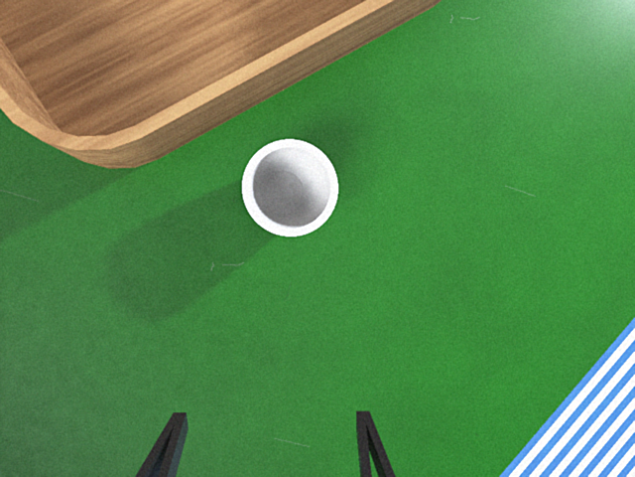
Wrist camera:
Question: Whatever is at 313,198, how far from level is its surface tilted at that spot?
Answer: 74 degrees

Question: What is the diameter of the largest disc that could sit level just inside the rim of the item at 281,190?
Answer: 5 cm

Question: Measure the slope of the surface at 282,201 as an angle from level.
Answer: 0 degrees

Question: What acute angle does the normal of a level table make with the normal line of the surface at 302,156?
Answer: 80 degrees

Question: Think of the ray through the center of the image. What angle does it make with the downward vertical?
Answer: 10 degrees

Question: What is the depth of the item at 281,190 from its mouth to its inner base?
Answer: 4 cm

